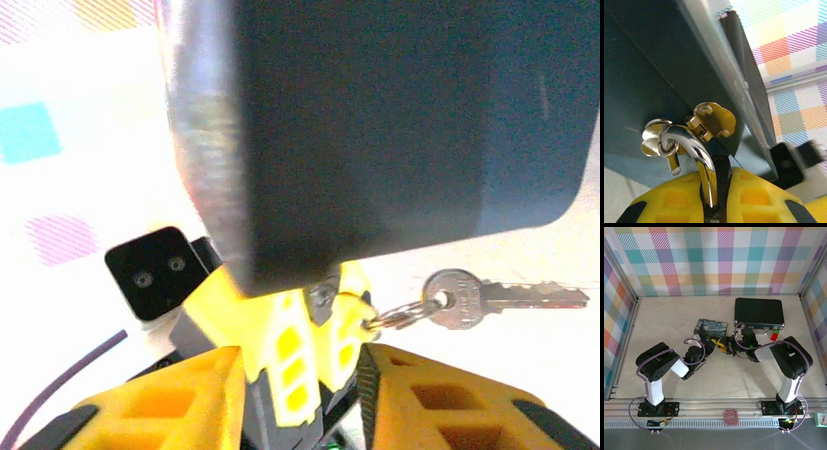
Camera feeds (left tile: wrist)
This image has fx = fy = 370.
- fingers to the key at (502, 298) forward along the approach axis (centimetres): 4.1
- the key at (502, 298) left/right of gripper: right
